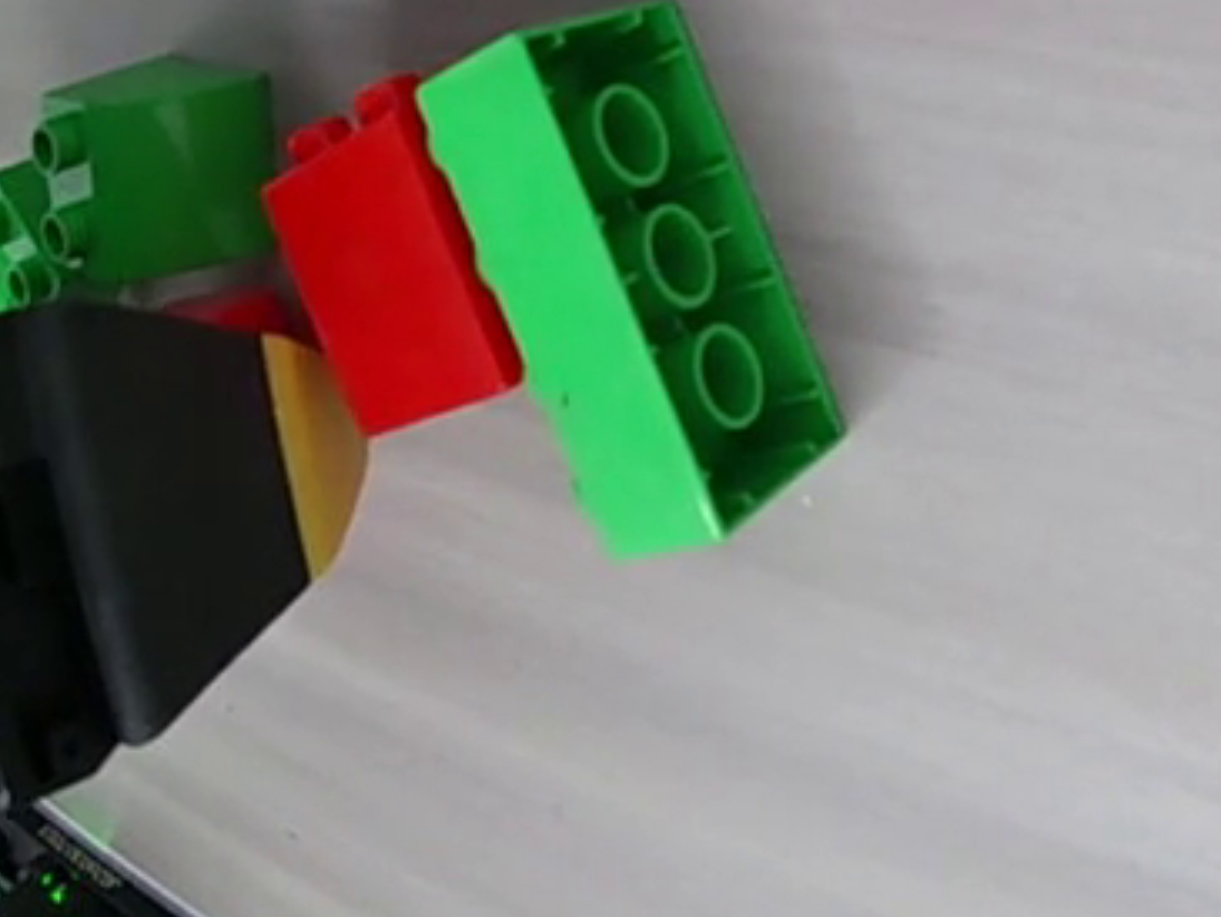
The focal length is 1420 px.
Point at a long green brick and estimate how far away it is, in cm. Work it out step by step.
Pixel: (580, 142)
Endpoints: (536, 30), (734, 527)
Apparent size = √((734 − 536)² + (527 − 30)²) = 535 px
True size ≈ 6.3 cm
Depth = focal length × true size ÷ apparent size = 1420 × 6.3 ÷ 535 = 16.7 cm
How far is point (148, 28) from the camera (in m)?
0.226
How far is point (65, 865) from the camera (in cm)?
39.8
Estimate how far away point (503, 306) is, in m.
0.168
